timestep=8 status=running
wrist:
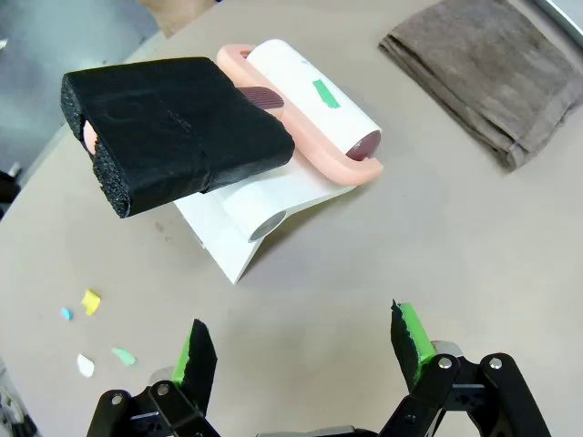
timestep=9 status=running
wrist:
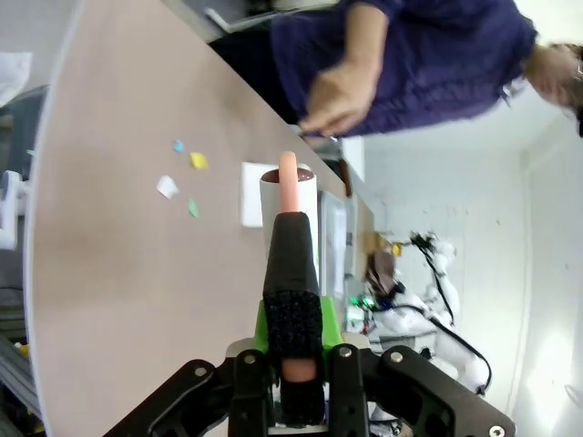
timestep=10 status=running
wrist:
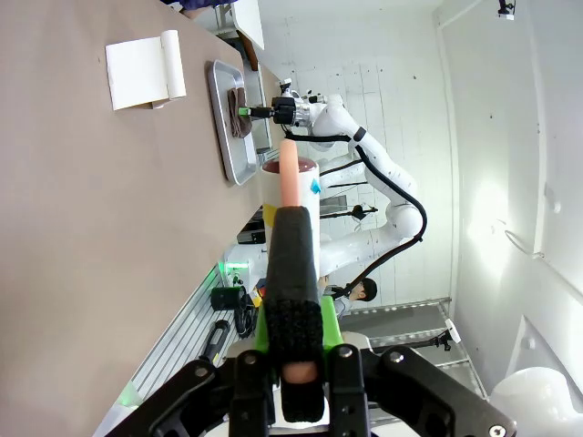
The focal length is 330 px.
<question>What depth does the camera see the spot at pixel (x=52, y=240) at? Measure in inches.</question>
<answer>11.2 in</answer>
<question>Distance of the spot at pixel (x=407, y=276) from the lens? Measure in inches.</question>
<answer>178.6 in</answer>
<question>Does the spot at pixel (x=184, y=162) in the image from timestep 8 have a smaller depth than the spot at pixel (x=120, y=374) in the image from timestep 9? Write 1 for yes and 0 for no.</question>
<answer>1</answer>
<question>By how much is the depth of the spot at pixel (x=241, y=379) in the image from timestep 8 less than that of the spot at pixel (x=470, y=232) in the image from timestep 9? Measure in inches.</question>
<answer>140.3 in</answer>
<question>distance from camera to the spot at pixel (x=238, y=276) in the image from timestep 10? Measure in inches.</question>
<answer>45.7 in</answer>
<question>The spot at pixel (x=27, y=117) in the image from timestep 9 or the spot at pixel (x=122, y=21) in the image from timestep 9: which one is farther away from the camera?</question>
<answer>the spot at pixel (x=27, y=117) in the image from timestep 9</answer>
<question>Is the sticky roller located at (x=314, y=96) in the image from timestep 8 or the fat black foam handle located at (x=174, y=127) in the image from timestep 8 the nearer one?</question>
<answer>the fat black foam handle</answer>
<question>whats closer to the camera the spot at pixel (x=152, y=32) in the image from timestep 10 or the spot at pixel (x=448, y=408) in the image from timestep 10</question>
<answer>the spot at pixel (x=448, y=408) in the image from timestep 10</answer>
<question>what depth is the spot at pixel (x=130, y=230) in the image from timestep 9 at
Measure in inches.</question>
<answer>12.0 in</answer>
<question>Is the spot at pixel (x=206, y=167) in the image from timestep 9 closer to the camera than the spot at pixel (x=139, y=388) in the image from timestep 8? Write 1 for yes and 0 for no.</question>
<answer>0</answer>
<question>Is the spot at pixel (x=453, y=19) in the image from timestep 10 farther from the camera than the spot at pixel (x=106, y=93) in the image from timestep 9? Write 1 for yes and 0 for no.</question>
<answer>1</answer>
